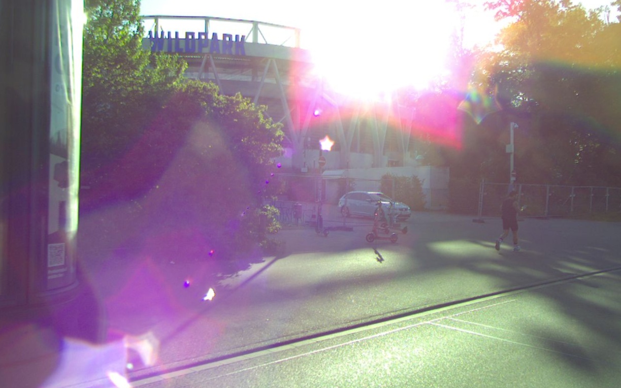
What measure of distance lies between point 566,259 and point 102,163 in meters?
11.2

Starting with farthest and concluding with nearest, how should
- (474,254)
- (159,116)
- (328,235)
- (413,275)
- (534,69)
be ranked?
(534,69) > (328,235) > (474,254) > (159,116) > (413,275)

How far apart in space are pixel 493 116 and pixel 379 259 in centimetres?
3823

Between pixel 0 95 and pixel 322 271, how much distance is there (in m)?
6.44

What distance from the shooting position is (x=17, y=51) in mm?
4109

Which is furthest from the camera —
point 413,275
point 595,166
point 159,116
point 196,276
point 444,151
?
point 444,151

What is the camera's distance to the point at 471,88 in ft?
151

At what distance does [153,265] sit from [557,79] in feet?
116

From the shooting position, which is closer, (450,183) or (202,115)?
(202,115)

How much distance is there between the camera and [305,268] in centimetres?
981

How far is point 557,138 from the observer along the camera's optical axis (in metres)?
36.3

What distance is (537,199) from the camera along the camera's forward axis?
3431cm

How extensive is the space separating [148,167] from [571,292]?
26.6 ft

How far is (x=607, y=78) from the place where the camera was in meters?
39.7

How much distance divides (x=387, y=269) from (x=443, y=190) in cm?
3174

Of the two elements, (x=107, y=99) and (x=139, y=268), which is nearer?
(x=139, y=268)

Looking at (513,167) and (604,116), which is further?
(604,116)

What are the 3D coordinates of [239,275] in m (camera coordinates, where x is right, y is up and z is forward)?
(-1.26, -1.38, 8.79)

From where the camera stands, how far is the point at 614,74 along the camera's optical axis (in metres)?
39.9

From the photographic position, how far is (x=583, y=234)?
20476 millimetres

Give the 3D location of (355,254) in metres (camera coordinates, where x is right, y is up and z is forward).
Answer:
(1.03, -1.37, 12.18)

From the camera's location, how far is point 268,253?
38.5 feet

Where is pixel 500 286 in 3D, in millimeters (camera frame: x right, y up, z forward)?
(3128, -1476, 8849)
